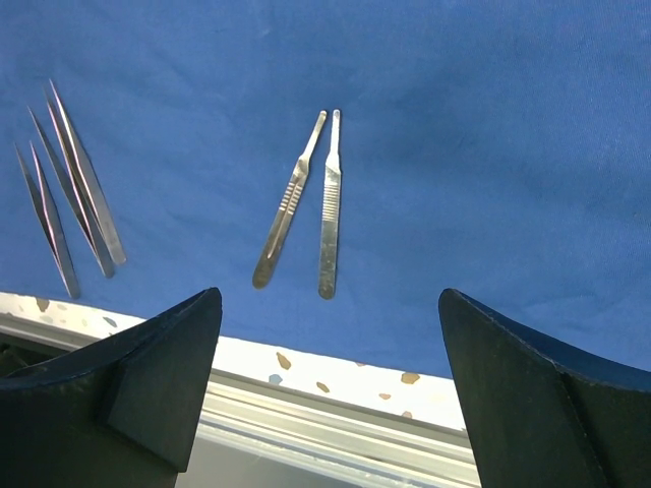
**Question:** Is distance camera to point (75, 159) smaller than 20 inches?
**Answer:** Yes.

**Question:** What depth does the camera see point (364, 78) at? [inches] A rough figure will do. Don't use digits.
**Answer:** Eight inches.

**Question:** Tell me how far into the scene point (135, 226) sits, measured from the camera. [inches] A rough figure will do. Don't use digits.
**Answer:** Eleven inches.

